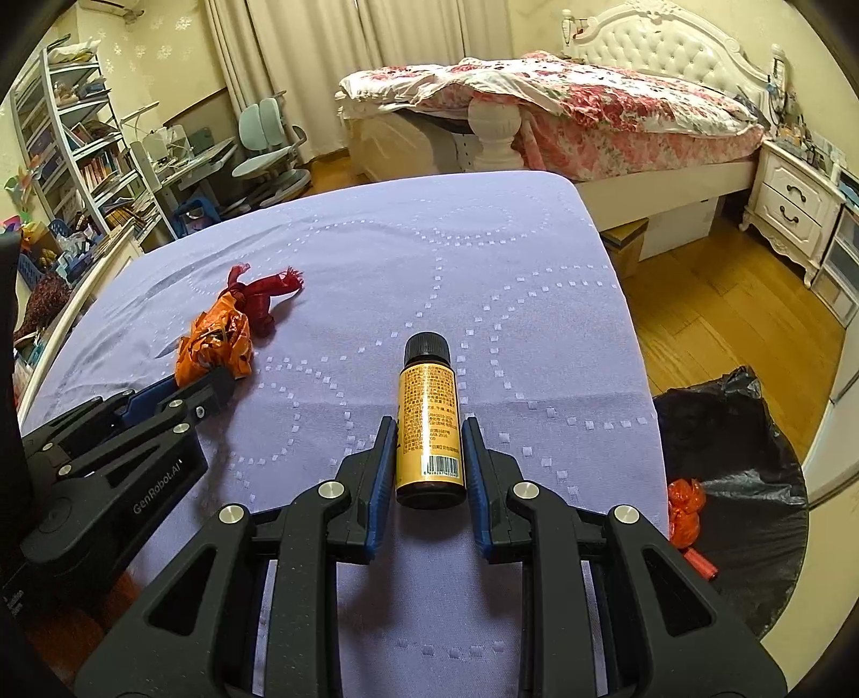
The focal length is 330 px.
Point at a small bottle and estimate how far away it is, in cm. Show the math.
Location: (428, 424)
Opposite edges: (397, 423), (460, 418)
Size in the image = sqrt((460 - 397)^2 + (423 - 418)^2) = 63 px
Actual size ≈ 2.2 cm
Depth = focal length * actual size / size in the image = 330 * 2.2 / 63 = 11.5 cm
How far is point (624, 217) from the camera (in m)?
0.78
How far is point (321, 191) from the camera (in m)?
1.98
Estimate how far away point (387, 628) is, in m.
0.08
